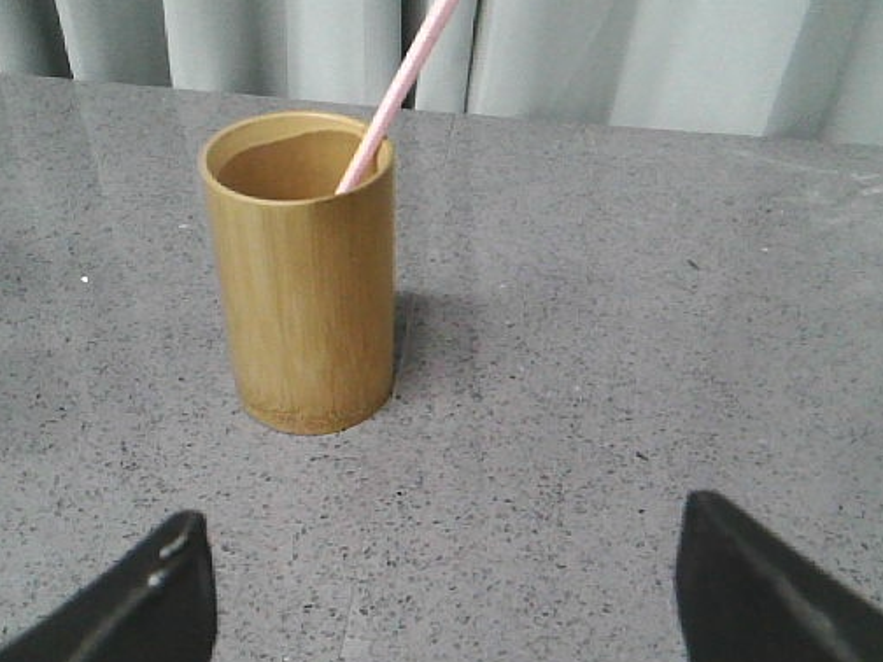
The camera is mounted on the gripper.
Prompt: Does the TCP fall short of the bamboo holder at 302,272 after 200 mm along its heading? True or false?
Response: true

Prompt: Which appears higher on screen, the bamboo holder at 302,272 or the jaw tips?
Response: the bamboo holder at 302,272

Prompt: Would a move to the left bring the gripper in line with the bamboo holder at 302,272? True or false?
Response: true

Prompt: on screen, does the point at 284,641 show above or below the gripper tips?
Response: below

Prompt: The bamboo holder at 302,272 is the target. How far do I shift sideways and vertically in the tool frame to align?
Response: 60 mm left; 29 mm down

